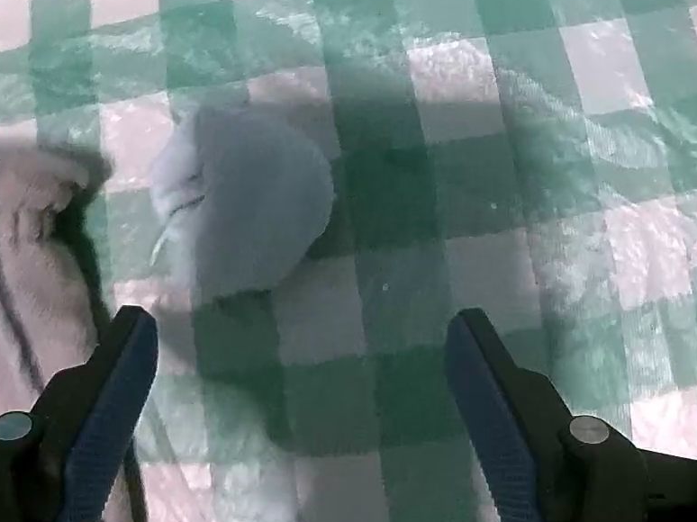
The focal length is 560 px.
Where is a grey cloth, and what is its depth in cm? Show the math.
Location: (242, 193)
Edge pixels: (163, 148), (304, 255)
Size in the image = √((304 - 163)² + (255 - 148)²) = 177 px
Real size ≈ 5.4 cm
Depth = focal length × real size / size in the image = 560 × 5.4 / 177 = 17.1 cm
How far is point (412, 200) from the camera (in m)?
0.190
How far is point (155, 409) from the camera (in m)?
0.185
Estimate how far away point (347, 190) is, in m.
0.194
